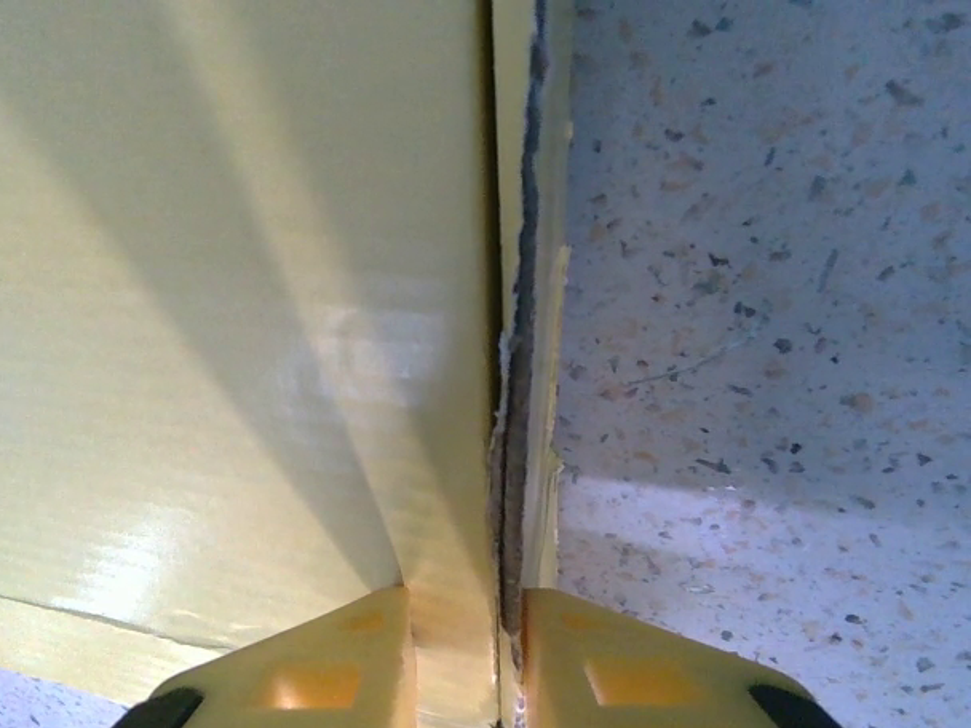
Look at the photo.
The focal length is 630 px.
(1) Is the paper box at (x=189, y=320) to the gripper's left or to its right?
Solution: left
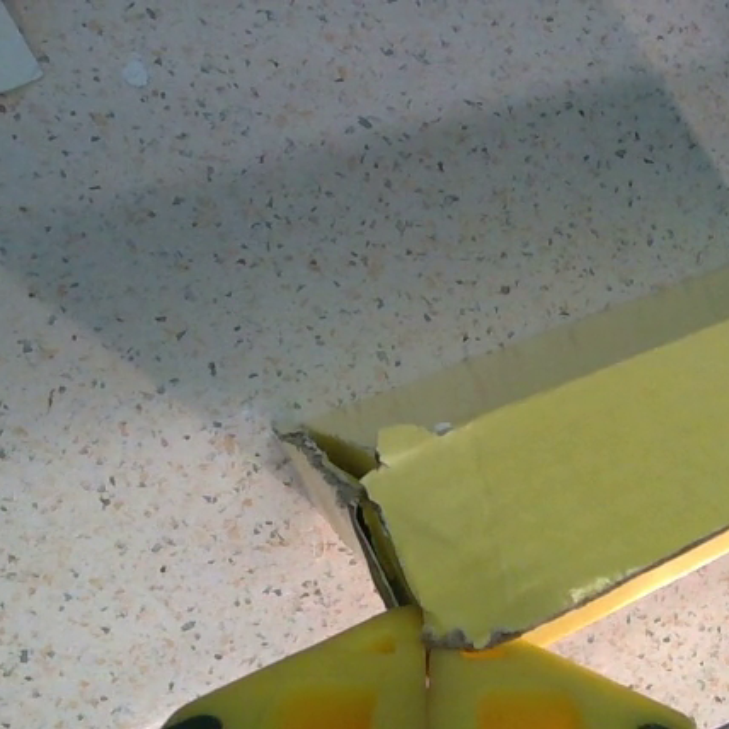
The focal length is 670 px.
(2) Is the box at (x=658, y=435) to the gripper's left or to its right?
Solution: right
